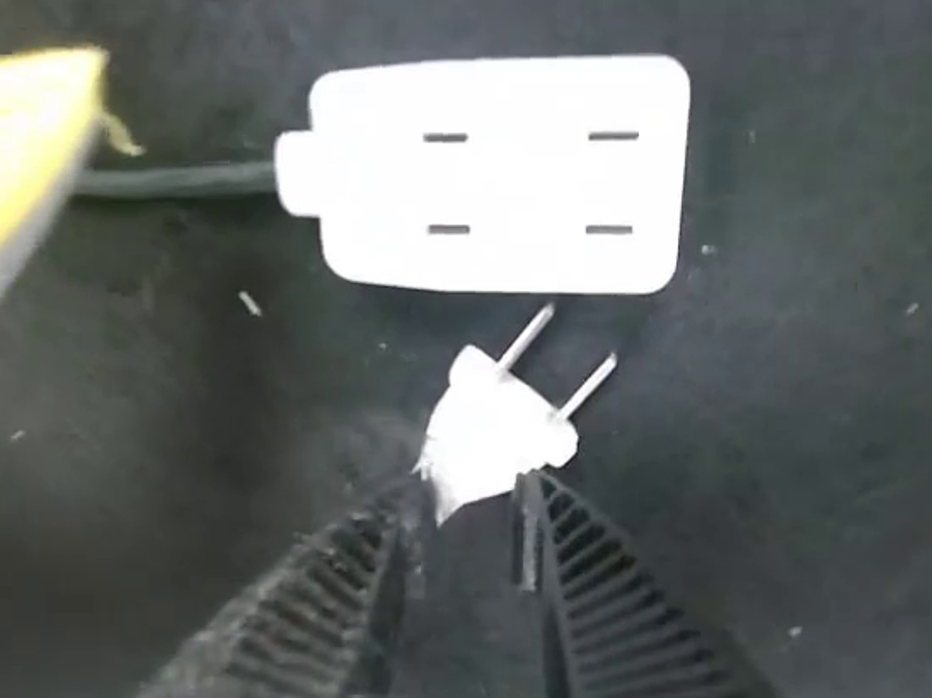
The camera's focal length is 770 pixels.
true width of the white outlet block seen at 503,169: 3.0 cm
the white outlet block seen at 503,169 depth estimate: 10.5 cm
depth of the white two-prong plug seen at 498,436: 13.2 cm
